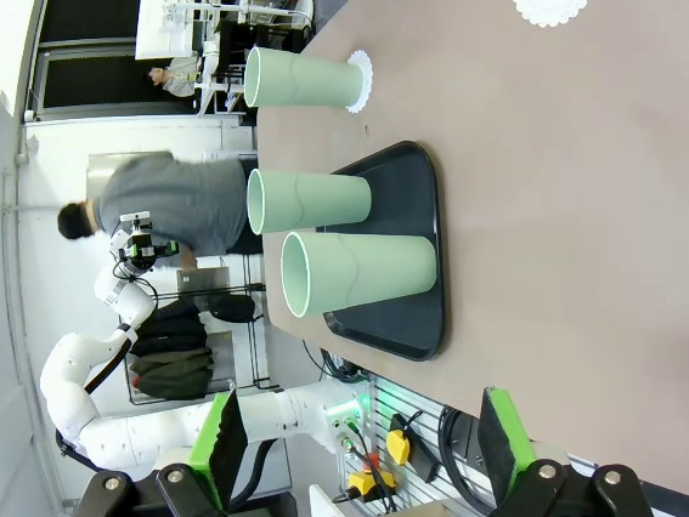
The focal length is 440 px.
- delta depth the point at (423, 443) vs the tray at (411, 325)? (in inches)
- approx. 8.8 in
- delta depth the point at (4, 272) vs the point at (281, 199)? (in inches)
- approx. 97.8 in
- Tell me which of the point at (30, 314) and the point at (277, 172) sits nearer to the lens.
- the point at (277, 172)
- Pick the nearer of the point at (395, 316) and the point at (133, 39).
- the point at (395, 316)
